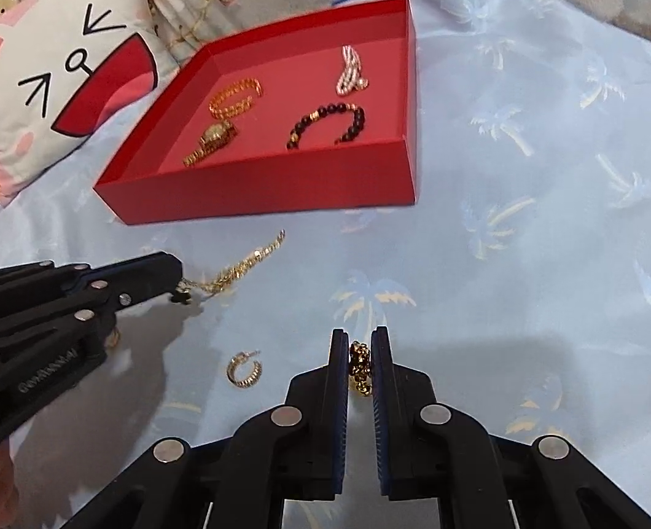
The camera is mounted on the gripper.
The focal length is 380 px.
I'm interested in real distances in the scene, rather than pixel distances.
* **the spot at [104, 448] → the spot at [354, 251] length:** 18.3 centimetres
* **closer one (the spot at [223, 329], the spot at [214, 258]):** The spot at [223, 329]
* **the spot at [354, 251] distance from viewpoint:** 21.2 centimetres
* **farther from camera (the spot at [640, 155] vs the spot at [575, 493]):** The spot at [640, 155]
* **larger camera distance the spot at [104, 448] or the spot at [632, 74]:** The spot at [632, 74]
